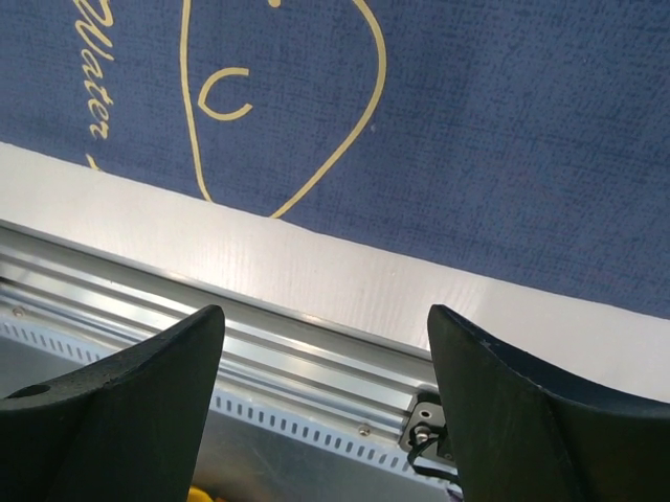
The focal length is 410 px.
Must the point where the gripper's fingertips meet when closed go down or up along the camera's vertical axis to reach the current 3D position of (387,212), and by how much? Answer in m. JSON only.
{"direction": "up", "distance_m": 0.045}

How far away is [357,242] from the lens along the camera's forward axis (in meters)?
0.260

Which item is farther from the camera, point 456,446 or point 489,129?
point 489,129

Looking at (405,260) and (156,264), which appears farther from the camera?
(156,264)

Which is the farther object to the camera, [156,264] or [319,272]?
[156,264]

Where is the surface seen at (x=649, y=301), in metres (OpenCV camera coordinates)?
(0.180, 0.027, 0.232)

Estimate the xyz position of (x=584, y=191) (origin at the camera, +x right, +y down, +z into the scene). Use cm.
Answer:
(12.9, -3.2, 21.0)

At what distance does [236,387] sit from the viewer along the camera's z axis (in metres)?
0.376

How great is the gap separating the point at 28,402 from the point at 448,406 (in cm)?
10.5

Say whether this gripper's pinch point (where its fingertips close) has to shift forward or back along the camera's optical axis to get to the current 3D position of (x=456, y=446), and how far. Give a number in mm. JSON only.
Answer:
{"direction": "back", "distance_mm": 32}

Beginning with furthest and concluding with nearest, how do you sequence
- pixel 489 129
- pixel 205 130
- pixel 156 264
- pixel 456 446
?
pixel 156 264
pixel 205 130
pixel 489 129
pixel 456 446

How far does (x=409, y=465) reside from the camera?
36.9cm

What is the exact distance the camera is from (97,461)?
0.224ft

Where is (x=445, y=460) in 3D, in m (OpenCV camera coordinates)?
(0.093, 0.174, 0.343)

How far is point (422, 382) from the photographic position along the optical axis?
1.032 ft

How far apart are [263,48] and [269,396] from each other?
0.939 ft

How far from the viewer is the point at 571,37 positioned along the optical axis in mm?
178

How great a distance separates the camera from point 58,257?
350 millimetres

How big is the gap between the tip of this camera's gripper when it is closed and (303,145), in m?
0.122

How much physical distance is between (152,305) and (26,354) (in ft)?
0.691

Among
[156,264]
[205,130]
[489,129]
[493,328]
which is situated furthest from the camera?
[156,264]

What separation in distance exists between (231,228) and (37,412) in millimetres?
236

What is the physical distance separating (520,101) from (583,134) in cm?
3.5

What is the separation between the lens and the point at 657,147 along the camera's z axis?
19.2 cm

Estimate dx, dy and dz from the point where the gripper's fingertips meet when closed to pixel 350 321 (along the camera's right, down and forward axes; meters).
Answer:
(0.015, 0.029, 0.153)

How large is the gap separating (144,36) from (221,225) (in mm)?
121

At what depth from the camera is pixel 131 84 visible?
245 millimetres
